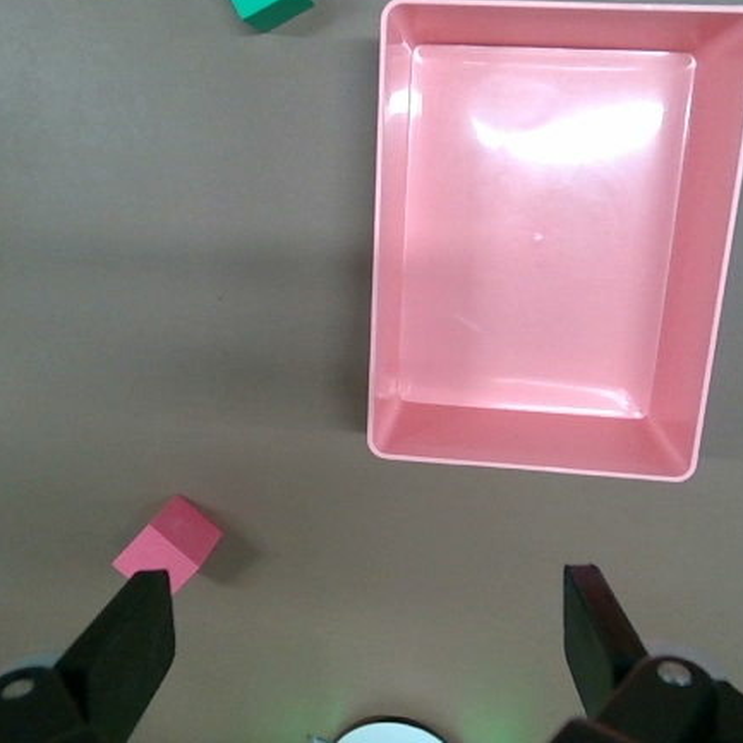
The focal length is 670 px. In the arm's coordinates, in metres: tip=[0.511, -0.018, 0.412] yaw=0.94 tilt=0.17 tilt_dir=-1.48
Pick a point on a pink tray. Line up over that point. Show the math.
Pink tray: pixel (683, 263)
Where the gripper would land: (457, 293)
Offset right in the picture ≈ 0.176 m
Offset up in the picture ≈ 0.031 m
Picture right, in the arm's axes = (cos(yaw), sin(yaw)) = (cos(0.94), sin(0.94)) = (0.590, 0.808)
Picture up, in the arm's axes = (-sin(yaw), cos(yaw)) = (-0.808, 0.590)
Move = offset right · picture right + offset up · picture up = 0.176 · (0.590, 0.808) + 0.031 · (-0.808, 0.590) = (0.079, 0.160) m
New position = tip + move = (0.511, -0.018) + (0.079, 0.160) = (0.590, 0.142) m
Distance to move = √(0.079² + 0.160²) = 0.178 m
Lined up to begin with (within 0.02 m)? 0.178 ≥ 0.02, so no
